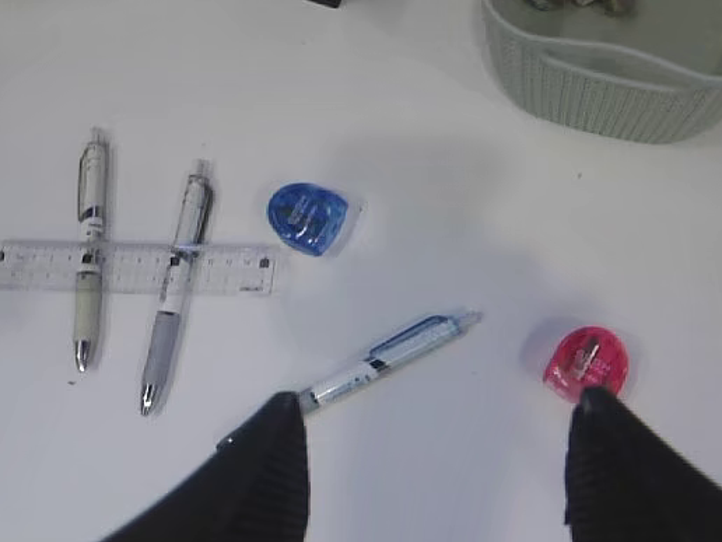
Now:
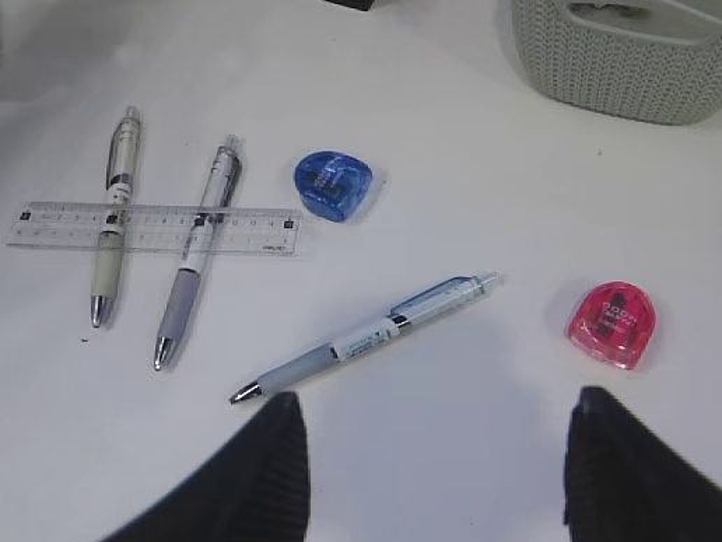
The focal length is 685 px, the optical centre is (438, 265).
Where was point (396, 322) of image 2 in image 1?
[375, 367]
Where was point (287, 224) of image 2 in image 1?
[263, 263]
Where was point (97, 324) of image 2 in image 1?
[81, 369]
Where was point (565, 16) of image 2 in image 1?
[541, 58]
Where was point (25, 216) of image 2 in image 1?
[0, 256]
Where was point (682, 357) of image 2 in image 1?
[651, 400]
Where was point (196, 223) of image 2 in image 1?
[172, 262]
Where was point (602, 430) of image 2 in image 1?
on the gripper
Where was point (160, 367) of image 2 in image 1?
[146, 412]
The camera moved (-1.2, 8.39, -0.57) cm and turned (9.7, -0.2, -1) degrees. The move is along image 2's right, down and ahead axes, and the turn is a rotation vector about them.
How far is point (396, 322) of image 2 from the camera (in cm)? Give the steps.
Match in image 1: (375, 367)
Lens distortion: small
Without the rotation = (375, 367) rotated by (-9.7, 0.2, 1) degrees = (372, 489)
Disparity in y = 489 - 322 = 167 px
Pixels from centre = 489 - 265 = 224 px
Depth = (focal length × move down - pixels from centre × move ahead) / disparity = (685 × 8.39 - 224 × (-0.57)) / 167 = (5747.15 - (-127.68)) / 167 = 5874.83 / 167 = 35.2 cm
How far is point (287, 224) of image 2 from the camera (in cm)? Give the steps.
Match in image 1: (263, 263)
Lens distortion: small
Without the rotation = (263, 263) rotated by (-9.7, 0.2, 1) degrees = (262, 377)
Disparity in y = 377 - 224 = 153 px
Pixels from centre = 377 - 265 = 112 px
Depth = (focal length × move down - pixels from centre × move ahead) / disparity = (685 × 8.39 - 112 × (-0.57)) / 153 = (5747.15 - (-63.84)) / 153 = 5810.99 / 153 = 38.0 cm
